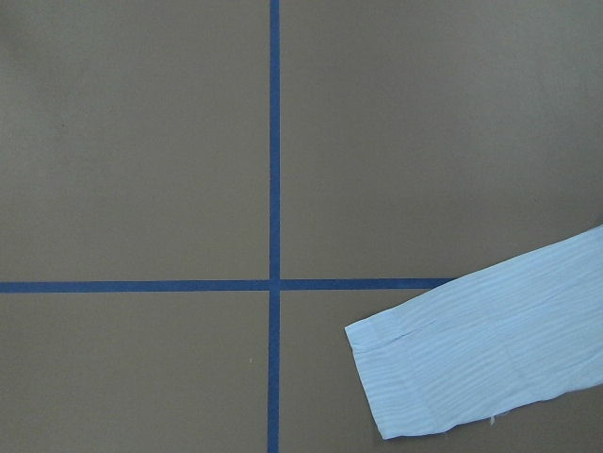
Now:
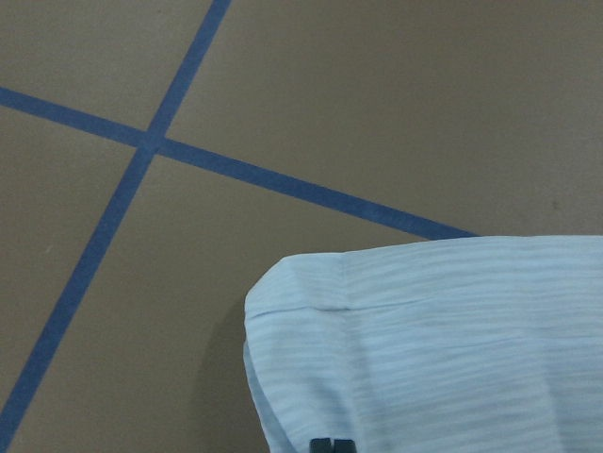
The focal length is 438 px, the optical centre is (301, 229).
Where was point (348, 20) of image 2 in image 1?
[350, 173]
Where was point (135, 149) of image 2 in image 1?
[268, 292]
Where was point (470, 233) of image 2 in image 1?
[450, 279]
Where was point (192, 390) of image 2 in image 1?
[347, 400]
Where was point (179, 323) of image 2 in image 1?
[329, 372]
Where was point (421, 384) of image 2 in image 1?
[448, 361]
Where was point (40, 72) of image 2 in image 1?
[194, 262]
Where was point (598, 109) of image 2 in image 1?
[497, 186]
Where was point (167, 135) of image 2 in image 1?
[281, 277]
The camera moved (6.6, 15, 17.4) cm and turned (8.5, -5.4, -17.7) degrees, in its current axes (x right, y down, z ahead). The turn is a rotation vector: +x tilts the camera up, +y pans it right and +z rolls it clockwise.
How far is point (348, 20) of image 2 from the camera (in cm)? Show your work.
Same point in image 1: (350, 173)
Lens distortion: small
Corrected for the turn = (350, 173) rotated by (-8.5, 5.4, 17.7) degrees = (396, 261)
Shift in y = 261 - 20 = 241 px
Pixels from centre = 261 - 229 = 32 px
Depth = (focal length * move down - pixels from centre * move ahead) / shift = (438 * 15 - 32 * 17.4) / 241 = (6570 - 556.8) / 241 = 6013.2 / 241 = 25.0 cm
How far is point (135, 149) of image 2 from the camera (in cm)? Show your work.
Same point in image 1: (268, 292)
Lens distortion: small
Corrected for the turn = (268, 292) rotated by (-8.5, 5.4, 17.7) degrees = (280, 352)
Shift in y = 352 - 149 = 203 px
Pixels from centre = 352 - 229 = 123 px
Depth = (focal length * move down - pixels from centre * move ahead) / shift = (438 * 15 - 123 * 17.4) / 203 = (6570 - 2140.2) / 203 = 4429.8 / 203 = 21.8 cm
